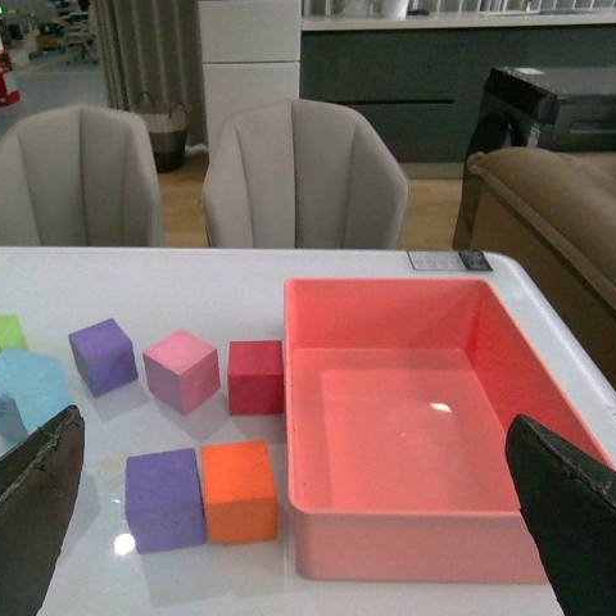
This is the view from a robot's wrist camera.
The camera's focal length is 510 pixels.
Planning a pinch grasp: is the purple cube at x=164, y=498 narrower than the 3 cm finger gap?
no
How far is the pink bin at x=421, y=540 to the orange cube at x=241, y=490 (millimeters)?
approx. 141 mm
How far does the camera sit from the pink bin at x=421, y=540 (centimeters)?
approx. 37.0 cm
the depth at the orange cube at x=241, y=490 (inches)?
approx. 16.4 in
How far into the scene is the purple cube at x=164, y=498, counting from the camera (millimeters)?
approx. 414 mm
